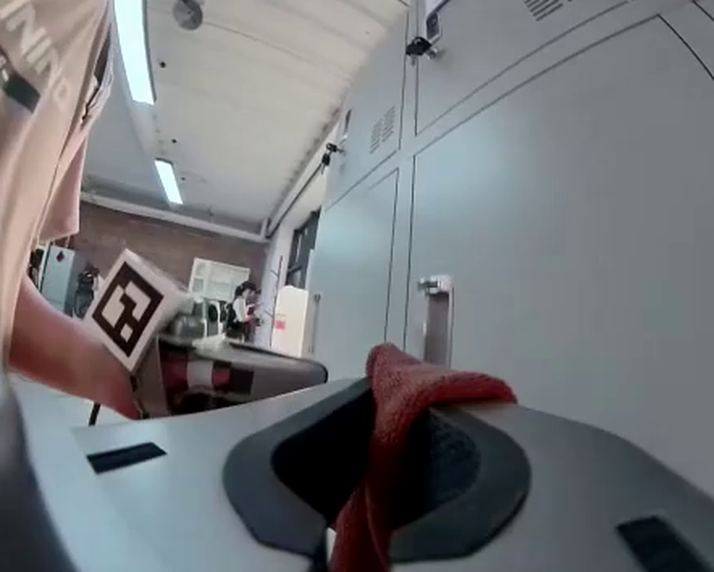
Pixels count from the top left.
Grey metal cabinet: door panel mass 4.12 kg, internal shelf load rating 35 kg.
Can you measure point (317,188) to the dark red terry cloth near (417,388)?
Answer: 285.2 centimeters
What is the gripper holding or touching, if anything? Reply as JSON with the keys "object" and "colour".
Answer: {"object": "cloth", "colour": "red"}
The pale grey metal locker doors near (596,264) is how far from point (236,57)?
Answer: 236.4 centimeters
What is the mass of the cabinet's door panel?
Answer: 4.12 kg
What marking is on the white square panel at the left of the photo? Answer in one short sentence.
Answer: It has a blocky black and white pattern like a fiducial marker.
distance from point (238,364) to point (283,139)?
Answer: 270.7 centimeters
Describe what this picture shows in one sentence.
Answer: A gripper with a red cloth is in front of tall grey metal cabinets, with a person's arm close by on the left and a room with strip lights and another person in the background.
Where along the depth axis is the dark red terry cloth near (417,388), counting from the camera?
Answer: 8.1 centimeters
